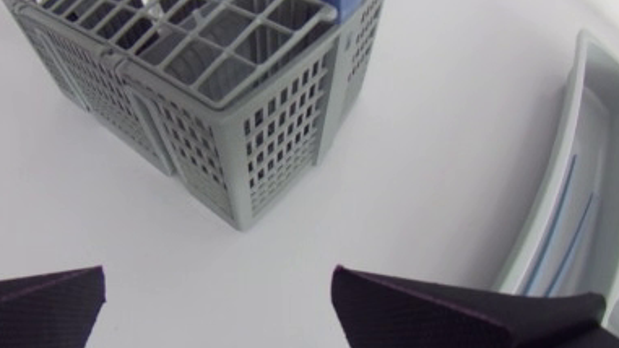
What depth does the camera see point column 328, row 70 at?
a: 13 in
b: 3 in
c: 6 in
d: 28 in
c
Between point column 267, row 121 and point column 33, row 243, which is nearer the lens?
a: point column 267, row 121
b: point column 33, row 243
a
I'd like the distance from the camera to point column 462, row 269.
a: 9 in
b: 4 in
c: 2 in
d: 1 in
a
